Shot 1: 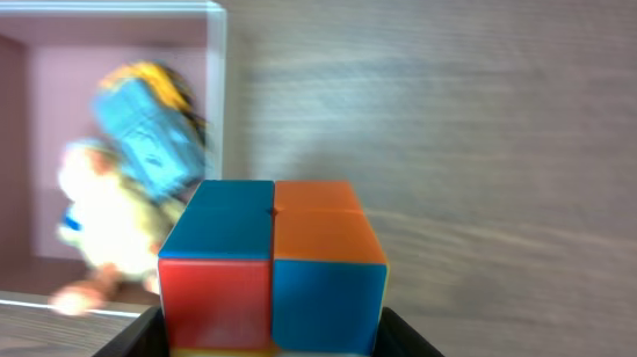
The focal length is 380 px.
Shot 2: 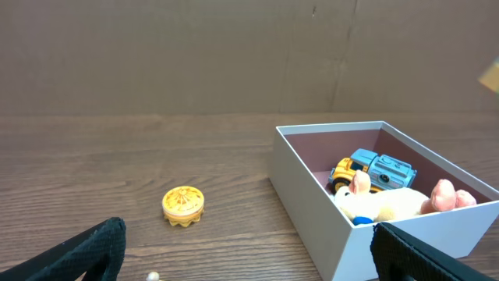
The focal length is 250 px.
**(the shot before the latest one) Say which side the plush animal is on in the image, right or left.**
left

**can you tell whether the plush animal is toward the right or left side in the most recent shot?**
right

